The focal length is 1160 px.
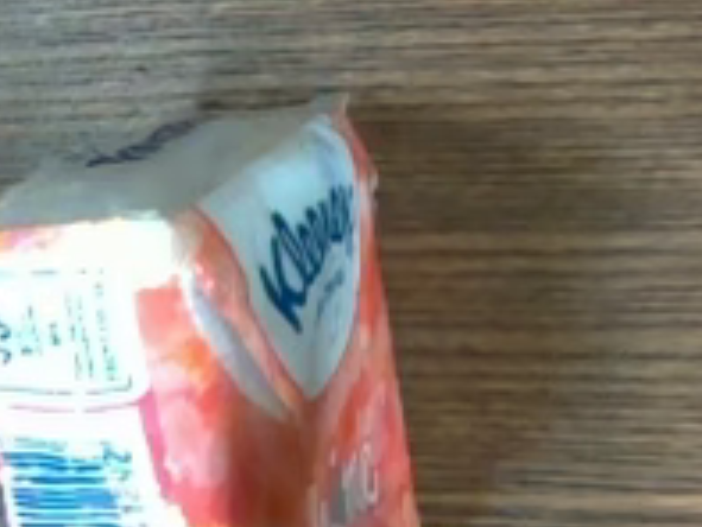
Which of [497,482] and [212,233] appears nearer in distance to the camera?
[212,233]

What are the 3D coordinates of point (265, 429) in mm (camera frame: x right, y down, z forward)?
(-7, 14, 103)

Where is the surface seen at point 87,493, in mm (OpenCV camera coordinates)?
(-22, 19, 101)

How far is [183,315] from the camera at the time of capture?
0.307 feet

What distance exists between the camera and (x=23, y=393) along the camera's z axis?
3.90 inches

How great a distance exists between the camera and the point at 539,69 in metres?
0.135

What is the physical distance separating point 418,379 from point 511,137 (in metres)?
0.035

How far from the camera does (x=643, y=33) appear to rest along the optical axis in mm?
131

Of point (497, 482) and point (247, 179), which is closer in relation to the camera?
point (247, 179)

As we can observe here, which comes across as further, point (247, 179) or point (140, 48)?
point (140, 48)

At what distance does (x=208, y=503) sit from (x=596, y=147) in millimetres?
65

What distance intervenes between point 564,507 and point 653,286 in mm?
33

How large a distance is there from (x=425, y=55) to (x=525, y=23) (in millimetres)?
13

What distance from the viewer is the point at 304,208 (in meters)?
0.112

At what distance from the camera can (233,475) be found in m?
0.100

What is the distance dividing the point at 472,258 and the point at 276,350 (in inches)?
1.85

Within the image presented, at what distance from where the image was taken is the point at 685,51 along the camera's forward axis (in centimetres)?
13.1

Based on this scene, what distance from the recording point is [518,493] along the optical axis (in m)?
0.154

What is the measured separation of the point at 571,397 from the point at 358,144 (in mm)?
43

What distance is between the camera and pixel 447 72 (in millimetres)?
138

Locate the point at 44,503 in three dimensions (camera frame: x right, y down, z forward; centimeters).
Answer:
(-2.6, 2.1, 10.3)
